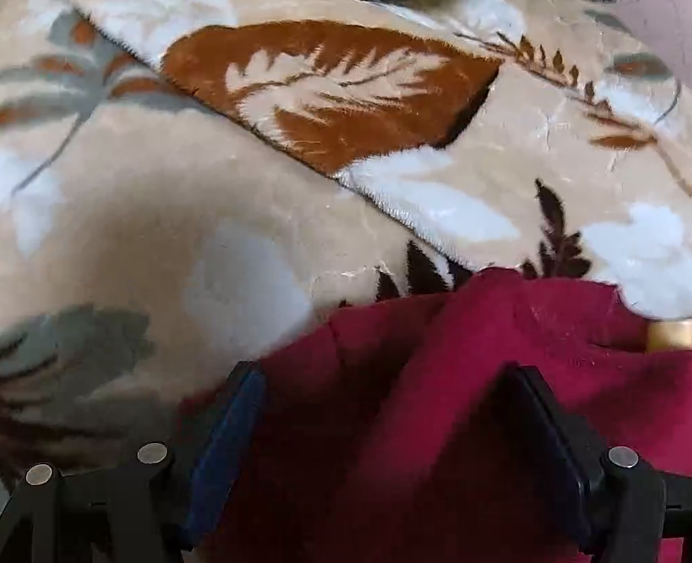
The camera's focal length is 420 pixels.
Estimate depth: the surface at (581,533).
5.9 centimeters
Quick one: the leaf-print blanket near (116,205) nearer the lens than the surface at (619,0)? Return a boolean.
True
